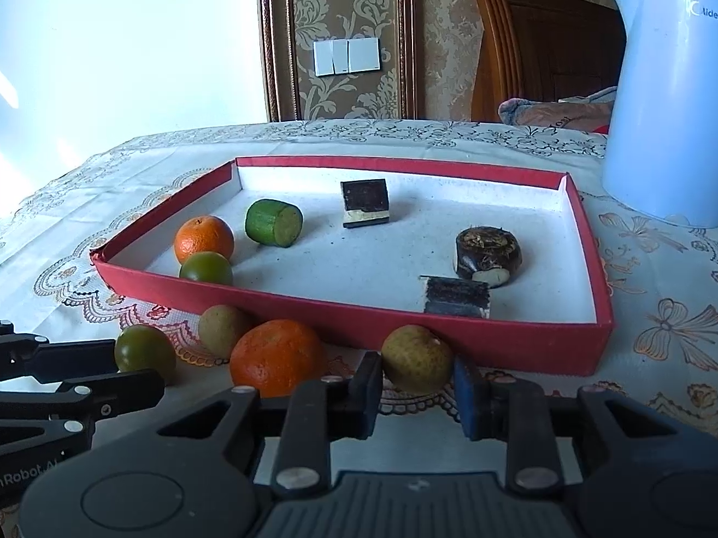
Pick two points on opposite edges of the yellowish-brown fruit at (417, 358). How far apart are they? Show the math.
Physical span ≈ 2.6 cm
Endpoints: (417, 325), (417, 396)
Span in the image = 396 - 325 = 71 px
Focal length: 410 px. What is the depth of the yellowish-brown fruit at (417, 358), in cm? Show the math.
Depth = focal length × physical span / span in the image = 410 × 2.6 / 71 = 15.0 cm
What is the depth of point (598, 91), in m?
1.365
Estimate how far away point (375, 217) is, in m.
0.301
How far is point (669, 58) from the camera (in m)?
0.276
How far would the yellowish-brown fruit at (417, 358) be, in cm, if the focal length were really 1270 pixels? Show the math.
Depth = focal length × physical span / span in the image = 1270 × 2.6 / 71 = 46.5 cm
